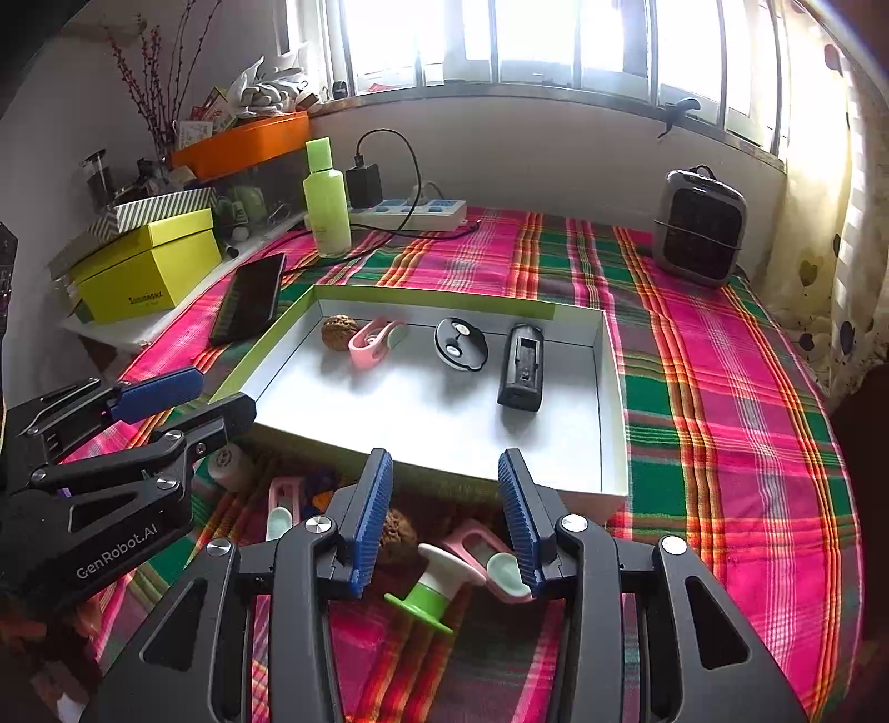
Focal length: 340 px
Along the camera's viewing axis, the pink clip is 0.245 m out.
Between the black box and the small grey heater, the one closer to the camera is the black box.
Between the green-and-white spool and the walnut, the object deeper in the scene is the walnut.
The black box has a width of 0.025 m.
